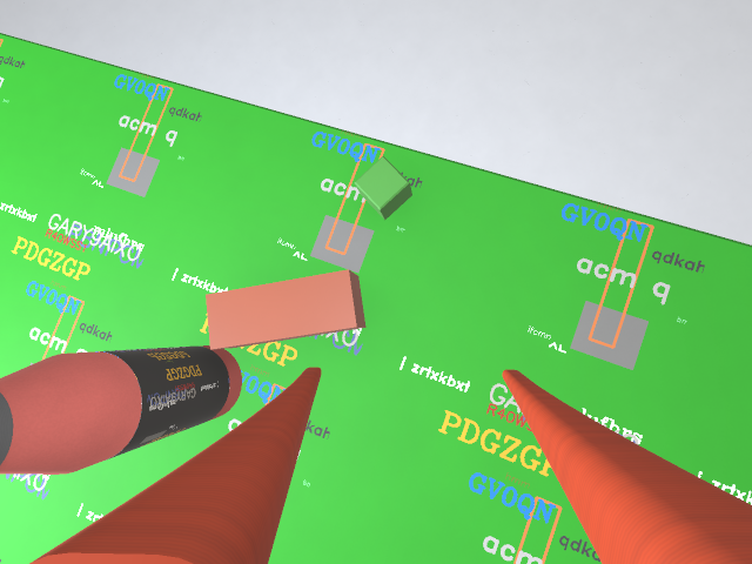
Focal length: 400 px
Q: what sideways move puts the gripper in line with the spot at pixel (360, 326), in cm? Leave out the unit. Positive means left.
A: 2.2
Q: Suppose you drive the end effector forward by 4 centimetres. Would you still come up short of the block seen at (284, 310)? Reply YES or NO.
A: YES.
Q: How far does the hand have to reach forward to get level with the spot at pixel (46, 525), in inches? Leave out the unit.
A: 3.5
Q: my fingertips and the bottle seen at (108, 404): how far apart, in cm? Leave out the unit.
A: 11.4
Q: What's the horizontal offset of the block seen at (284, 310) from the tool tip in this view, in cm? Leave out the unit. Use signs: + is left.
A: 6.3
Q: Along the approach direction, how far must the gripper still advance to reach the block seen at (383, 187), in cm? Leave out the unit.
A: 11.2
